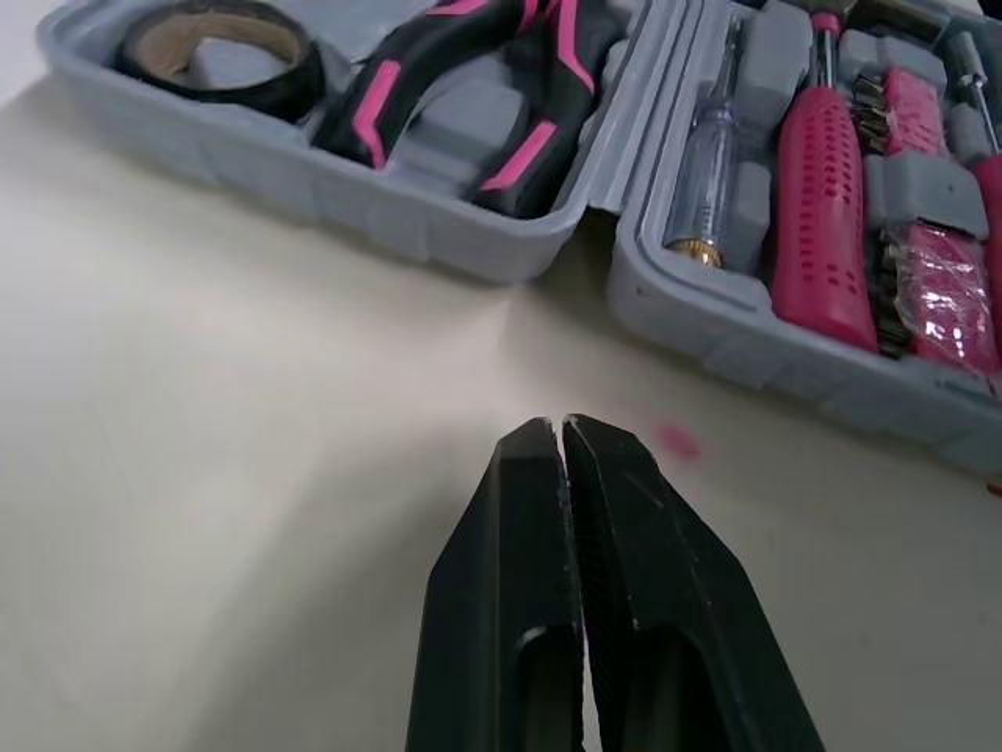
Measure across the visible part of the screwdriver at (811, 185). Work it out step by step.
True span ≈ 2.1 cm
Endpoints: (778, 188), (861, 181)
Span in pixels = √((861 - 778)² + (188 - 181)²) = 83 px
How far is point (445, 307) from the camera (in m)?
0.133
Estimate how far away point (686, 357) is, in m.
0.137
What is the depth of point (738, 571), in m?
0.064
